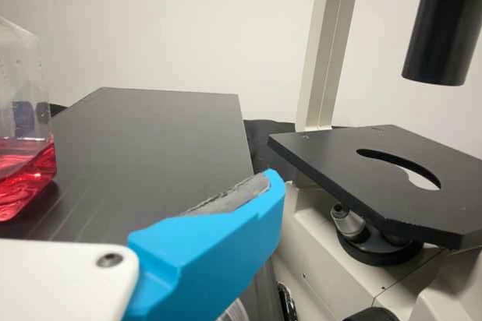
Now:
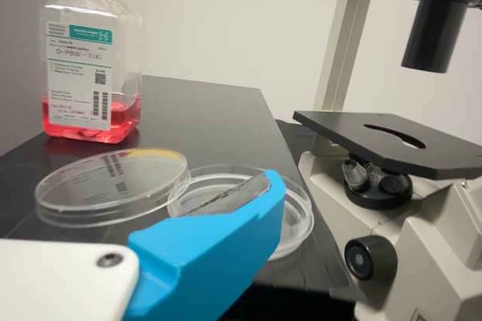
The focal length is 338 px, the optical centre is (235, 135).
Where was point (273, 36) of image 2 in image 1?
[256, 28]
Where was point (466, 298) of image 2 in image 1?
out of view
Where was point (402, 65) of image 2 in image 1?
[403, 75]
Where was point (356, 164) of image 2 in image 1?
[350, 212]
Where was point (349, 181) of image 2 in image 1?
[341, 229]
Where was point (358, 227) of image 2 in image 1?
[356, 290]
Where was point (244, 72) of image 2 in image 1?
[227, 70]
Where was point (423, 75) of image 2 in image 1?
hidden
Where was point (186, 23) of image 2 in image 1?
[159, 20]
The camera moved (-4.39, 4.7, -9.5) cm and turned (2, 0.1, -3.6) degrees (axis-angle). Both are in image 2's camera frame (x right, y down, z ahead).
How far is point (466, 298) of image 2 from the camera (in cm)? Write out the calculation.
Same point in image 1: out of view, so can't triangulate
Estimated depth ≈ 28.2 cm
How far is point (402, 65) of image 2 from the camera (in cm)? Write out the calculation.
Same point in image 1: (403, 75)
Lens distortion: small
Without the rotation = (403, 75) rotated by (-2, -0.1, 3.6) degrees = (404, 98)
Parallax in y = 98 - 65 = 33 px
Pixels from centre = 98 - 135 = -37 px
Depth = (focal length * move down - pixels from centre * move ahead) / parallax = (338 * 4.7 - (-37) * (-9.5)) / 33 = (1588.6 - 351.5) / 33 = 1237.1 / 33 = 37.5 cm
